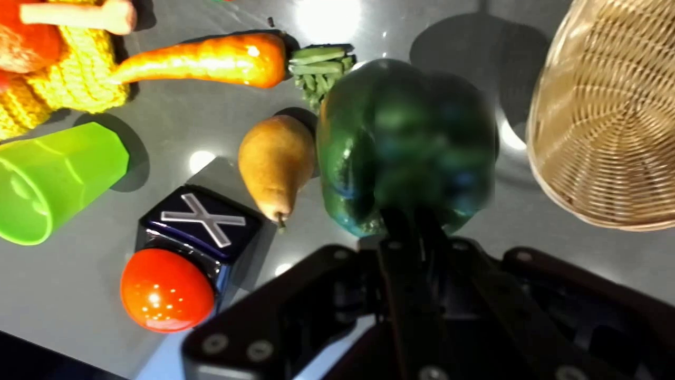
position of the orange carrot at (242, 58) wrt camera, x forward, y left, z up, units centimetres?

(28.9, 7.1, 9.8)

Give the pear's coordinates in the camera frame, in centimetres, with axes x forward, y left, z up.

(29.3, 4.6, 2.8)

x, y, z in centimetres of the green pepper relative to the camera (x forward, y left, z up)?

(14.7, -2.6, 2.3)

